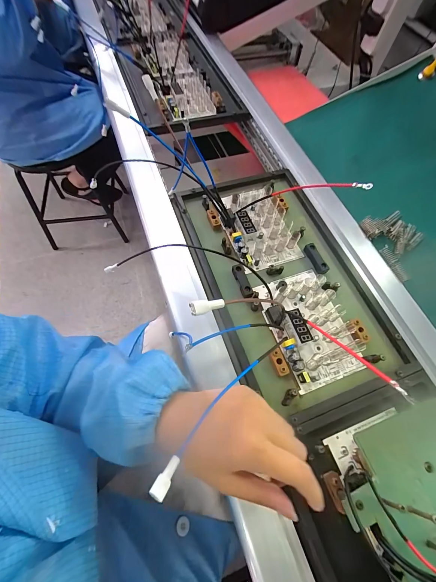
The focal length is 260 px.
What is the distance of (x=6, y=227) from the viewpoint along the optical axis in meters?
1.249

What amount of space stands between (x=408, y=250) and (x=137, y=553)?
52.4 cm

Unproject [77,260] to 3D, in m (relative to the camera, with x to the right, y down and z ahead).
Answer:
(-0.659, -0.145, 1.196)

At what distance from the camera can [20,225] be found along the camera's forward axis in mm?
1261

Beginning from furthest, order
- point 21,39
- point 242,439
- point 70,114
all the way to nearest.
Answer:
point 70,114 → point 21,39 → point 242,439

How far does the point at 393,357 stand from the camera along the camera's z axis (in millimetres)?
299

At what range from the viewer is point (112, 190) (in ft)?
3.689

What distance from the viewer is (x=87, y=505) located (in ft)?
0.780

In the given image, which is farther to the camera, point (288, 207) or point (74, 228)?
point (74, 228)

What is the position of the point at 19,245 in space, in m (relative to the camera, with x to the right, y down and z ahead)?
(-0.951, -0.216, 1.220)

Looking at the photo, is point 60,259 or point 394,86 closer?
point 394,86

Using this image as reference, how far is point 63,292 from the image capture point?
1138 millimetres

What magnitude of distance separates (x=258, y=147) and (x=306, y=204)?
0.204 m

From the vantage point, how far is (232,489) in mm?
199

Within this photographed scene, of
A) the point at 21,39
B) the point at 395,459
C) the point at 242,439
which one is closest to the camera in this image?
the point at 242,439

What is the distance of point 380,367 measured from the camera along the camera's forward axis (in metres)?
0.295

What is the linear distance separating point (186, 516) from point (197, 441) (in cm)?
25.3

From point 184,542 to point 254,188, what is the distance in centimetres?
50.9

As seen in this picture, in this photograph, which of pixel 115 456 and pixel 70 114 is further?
pixel 70 114

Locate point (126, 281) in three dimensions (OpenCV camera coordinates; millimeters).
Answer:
(-424, -42, 1177)

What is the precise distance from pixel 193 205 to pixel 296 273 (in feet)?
0.608

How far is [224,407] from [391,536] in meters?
0.159

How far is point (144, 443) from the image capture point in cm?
21.5
